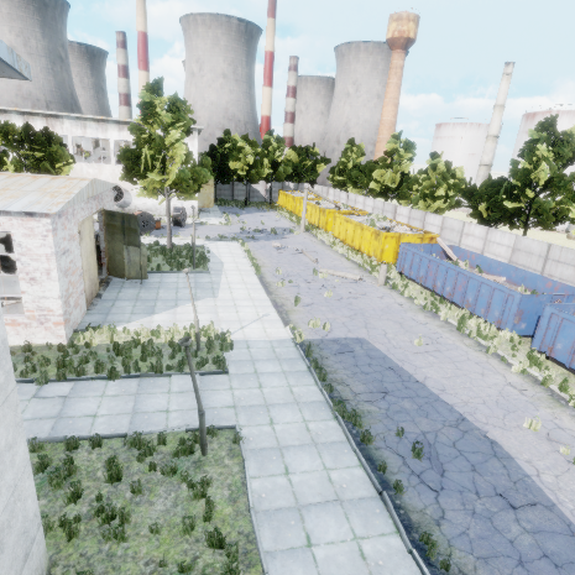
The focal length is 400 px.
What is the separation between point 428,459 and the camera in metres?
10.5

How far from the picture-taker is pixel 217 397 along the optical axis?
12.5 m

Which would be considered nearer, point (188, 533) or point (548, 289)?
point (188, 533)

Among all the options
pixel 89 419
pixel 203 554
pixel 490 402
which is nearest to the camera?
pixel 203 554

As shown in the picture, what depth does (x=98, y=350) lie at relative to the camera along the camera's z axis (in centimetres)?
1487

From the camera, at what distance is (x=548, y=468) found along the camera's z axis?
10600 millimetres

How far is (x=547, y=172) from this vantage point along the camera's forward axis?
28346 millimetres

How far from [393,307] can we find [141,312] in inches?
532

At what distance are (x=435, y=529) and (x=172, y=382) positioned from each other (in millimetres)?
8769

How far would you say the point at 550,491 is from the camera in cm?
977

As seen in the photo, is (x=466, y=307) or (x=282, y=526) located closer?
(x=282, y=526)

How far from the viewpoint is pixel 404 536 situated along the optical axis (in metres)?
8.01

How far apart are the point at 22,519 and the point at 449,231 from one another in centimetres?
3558

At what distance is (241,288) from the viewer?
23497mm

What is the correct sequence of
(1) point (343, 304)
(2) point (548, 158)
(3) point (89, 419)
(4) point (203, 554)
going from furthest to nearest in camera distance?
(2) point (548, 158), (1) point (343, 304), (3) point (89, 419), (4) point (203, 554)

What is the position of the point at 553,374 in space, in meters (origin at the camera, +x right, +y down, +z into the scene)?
(9.95, 3.28, 14.73)

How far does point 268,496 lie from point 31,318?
1140 cm

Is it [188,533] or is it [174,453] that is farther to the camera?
[174,453]

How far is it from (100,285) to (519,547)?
2118 centimetres

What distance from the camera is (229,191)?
70.1 m

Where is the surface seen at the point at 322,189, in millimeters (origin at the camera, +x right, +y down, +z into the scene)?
(5808, -16307, 68168)

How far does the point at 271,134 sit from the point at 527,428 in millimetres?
61197

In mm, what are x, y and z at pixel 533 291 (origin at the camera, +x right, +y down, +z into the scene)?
(13606, 274, 22047)
